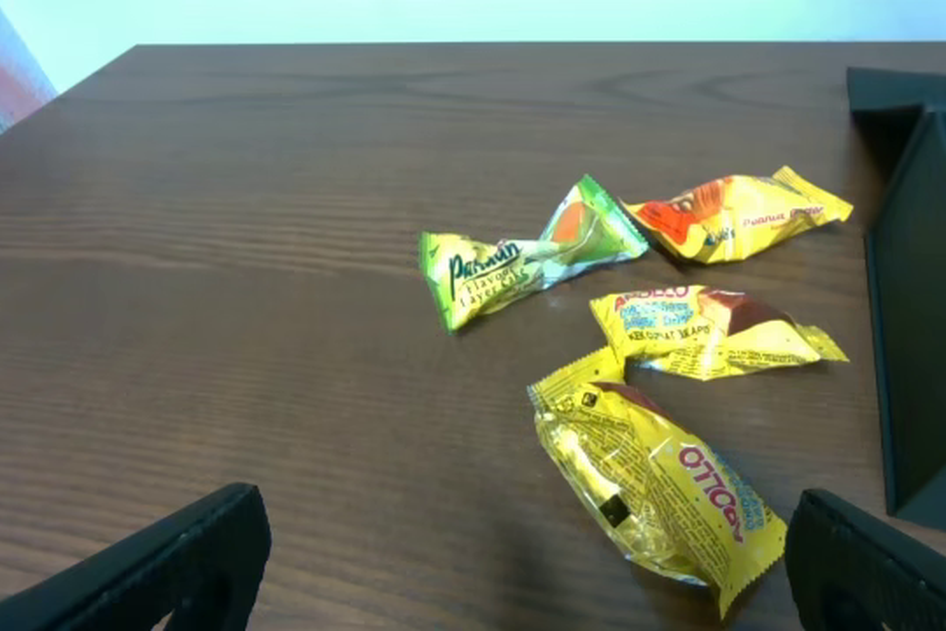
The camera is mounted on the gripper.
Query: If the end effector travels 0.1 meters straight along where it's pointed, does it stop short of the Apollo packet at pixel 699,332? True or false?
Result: True
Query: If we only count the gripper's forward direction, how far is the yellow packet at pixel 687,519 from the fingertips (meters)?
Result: 0.077 meters
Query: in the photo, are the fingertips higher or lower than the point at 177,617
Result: Higher
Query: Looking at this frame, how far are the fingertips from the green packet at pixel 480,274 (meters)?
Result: 0.207 meters
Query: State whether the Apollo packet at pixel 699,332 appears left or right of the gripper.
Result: Right
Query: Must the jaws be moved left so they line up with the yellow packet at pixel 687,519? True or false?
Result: False
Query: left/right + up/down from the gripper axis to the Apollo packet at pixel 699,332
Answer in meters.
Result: 0.083 meters to the right, 0.051 meters down
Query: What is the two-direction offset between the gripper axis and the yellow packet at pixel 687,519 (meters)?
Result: 0.059 meters to the right, 0.080 meters down
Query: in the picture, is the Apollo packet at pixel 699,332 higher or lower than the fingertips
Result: Higher
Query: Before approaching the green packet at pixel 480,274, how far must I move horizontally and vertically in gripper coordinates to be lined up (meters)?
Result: 0.021 meters to the left, 0.037 meters down
